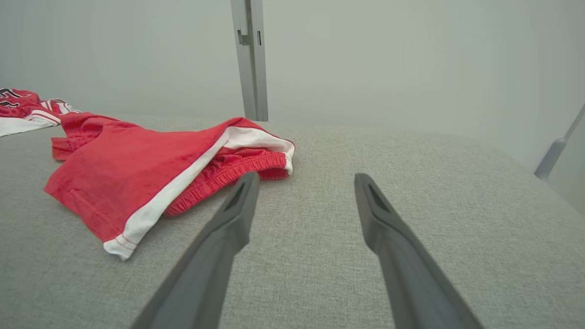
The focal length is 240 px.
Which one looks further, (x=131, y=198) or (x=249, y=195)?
(x=131, y=198)

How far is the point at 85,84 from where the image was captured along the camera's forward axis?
2.571ft

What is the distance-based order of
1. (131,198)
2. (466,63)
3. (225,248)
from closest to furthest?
1. (225,248)
2. (131,198)
3. (466,63)

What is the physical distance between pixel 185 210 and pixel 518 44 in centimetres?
86.4

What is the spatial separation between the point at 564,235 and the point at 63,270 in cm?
49.0

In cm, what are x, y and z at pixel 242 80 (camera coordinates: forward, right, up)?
(72.6, -15.0, 25.6)

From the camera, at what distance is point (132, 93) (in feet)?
2.573

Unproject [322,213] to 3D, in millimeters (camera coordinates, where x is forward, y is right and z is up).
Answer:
(256, 32, -51)

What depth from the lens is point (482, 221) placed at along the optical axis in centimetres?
25.0

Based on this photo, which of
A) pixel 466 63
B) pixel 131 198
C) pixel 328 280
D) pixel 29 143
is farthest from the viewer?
pixel 466 63

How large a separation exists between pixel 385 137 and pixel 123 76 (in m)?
0.811

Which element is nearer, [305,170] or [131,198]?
[131,198]

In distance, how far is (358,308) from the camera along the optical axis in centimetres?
18.2

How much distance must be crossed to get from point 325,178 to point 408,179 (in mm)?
107

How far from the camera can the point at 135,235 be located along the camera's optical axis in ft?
0.701

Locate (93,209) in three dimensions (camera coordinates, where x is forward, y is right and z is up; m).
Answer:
(0.241, -0.200, -0.045)

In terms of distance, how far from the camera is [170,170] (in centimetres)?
24.1

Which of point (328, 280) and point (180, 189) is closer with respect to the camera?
point (328, 280)

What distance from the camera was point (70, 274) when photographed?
0.664ft

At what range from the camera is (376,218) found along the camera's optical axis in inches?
3.22

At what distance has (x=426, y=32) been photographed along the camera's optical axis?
0.603m

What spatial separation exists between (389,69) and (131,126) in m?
0.632

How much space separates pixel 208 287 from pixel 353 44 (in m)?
0.704
